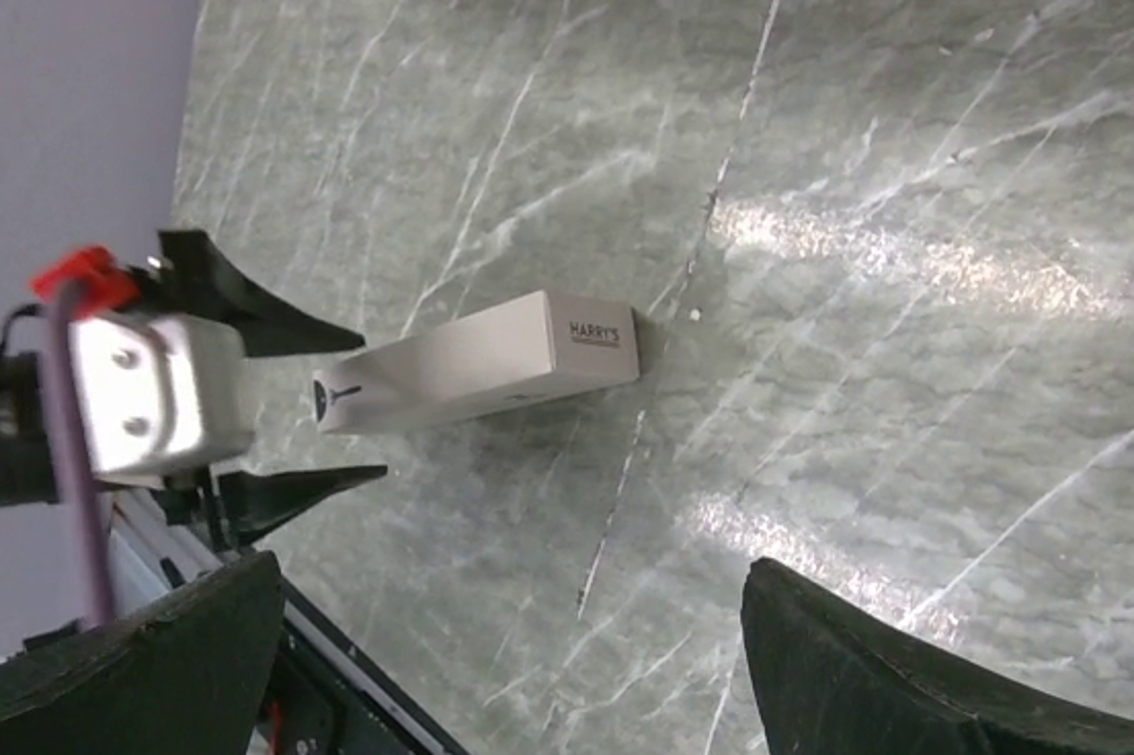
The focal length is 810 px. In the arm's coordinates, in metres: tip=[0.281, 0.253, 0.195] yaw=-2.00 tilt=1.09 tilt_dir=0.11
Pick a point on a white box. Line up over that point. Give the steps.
White box: pixel (544, 345)
Where the gripper would land: (890, 528)
Gap right in the image ≈ -0.106 m
Gap up in the image ≈ 0.067 m
Image right, in the arm's axes = (cos(yaw), sin(yaw)) = (cos(-2.00), sin(-2.00)) = (-0.416, -0.909)
Image up, in the arm's axes = (-sin(yaw), cos(yaw)) = (0.909, -0.416)
Move = gap right * image right + gap up * image up = -0.106 * (-0.416, -0.909) + 0.067 * (0.909, -0.416) = (0.105, 0.068) m
New position = tip + move = (0.281, 0.253) + (0.105, 0.068) = (0.386, 0.321) m
Distance to move = sqrt(0.105^2 + 0.068^2) = 0.125 m
Already lined up (within 0.02 m)? 0.125 >= 0.02, so no
